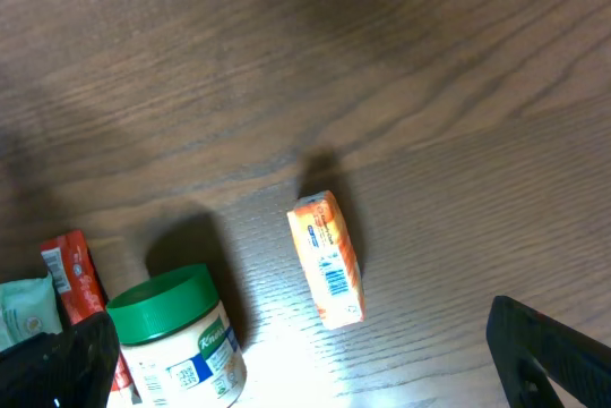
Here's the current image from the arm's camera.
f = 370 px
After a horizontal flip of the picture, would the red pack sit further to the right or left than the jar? Right
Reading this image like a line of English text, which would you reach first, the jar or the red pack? The red pack
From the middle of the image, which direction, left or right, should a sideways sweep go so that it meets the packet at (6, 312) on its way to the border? Left
